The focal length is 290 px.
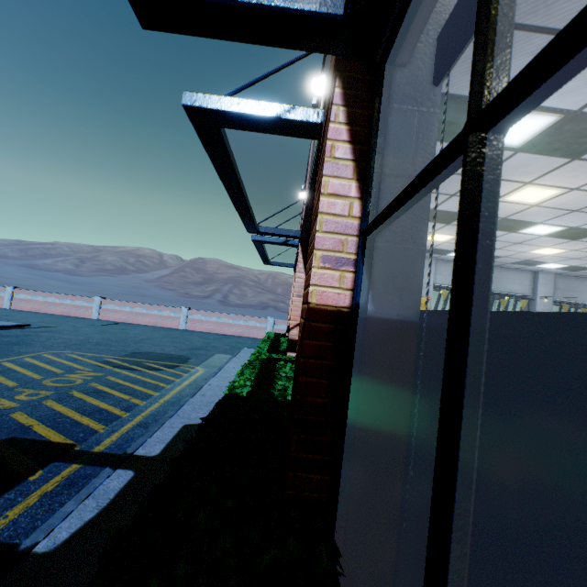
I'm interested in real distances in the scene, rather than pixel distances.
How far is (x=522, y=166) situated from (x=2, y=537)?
26.3 feet

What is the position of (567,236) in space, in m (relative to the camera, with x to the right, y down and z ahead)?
(7.33, -1.53, 7.86)

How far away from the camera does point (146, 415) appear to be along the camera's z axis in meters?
5.57

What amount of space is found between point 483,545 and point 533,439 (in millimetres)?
495

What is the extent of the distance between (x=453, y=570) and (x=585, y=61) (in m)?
1.05

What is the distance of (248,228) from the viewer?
6.54 meters

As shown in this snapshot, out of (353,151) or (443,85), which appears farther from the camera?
(443,85)

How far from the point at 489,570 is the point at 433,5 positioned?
2521 mm

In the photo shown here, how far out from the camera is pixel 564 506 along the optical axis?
814mm

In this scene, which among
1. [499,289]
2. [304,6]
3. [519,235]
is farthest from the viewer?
[499,289]

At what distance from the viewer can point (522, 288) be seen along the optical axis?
493 inches

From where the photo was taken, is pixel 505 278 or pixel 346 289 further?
pixel 505 278

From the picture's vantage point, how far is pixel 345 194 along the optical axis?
1.85 meters

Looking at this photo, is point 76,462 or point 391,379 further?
point 76,462

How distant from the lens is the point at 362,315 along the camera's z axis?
177 centimetres

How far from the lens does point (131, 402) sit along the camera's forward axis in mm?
6113

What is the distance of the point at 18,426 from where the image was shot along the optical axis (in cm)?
459

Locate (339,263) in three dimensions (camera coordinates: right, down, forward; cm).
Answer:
(29, -19, 183)

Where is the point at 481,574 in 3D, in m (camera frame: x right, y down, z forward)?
(0.69, 1.03, 1.08)

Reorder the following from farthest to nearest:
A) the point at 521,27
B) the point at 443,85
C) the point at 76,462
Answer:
the point at 76,462
the point at 443,85
the point at 521,27

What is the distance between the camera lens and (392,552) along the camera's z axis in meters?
1.75

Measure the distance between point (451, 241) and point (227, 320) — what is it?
15.1 m

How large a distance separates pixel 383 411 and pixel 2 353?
11457 mm
